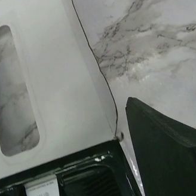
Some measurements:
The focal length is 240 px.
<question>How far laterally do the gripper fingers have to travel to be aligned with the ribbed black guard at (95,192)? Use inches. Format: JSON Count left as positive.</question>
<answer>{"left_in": -1.2}</answer>
